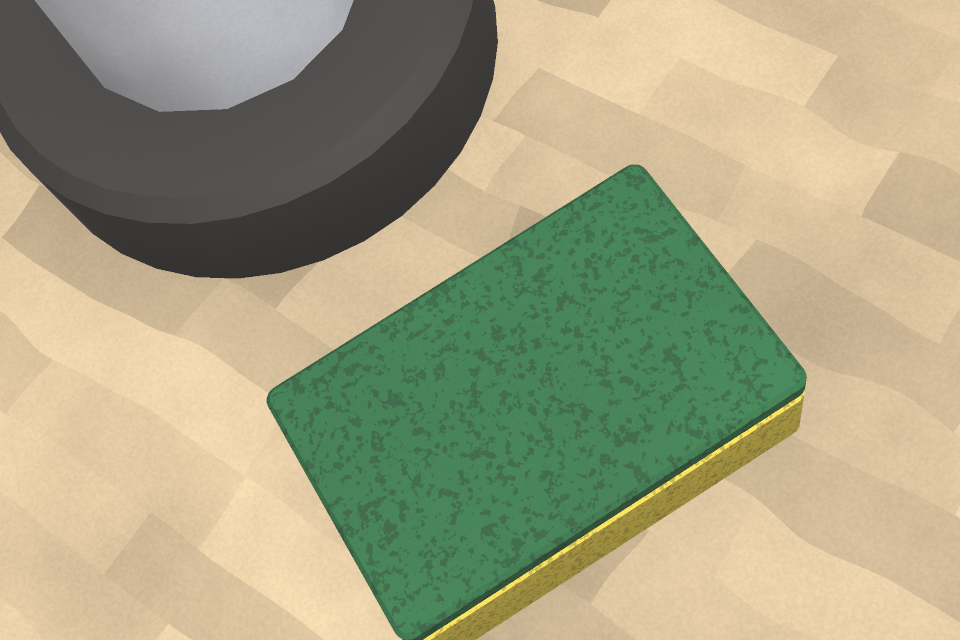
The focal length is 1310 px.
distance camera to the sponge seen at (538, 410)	239 mm
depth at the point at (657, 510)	248 mm
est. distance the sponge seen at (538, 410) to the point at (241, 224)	75 mm
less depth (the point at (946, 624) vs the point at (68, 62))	the point at (946, 624)
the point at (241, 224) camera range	267 mm
